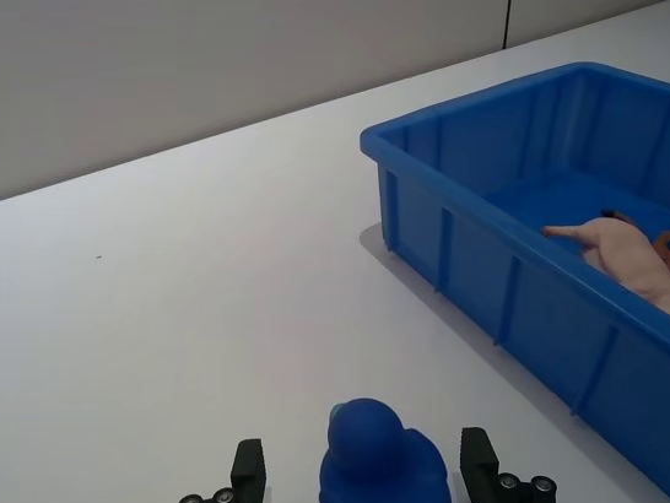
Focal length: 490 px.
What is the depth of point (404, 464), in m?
0.164
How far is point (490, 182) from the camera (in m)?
0.322
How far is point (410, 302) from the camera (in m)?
0.262
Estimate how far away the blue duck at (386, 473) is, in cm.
17.0
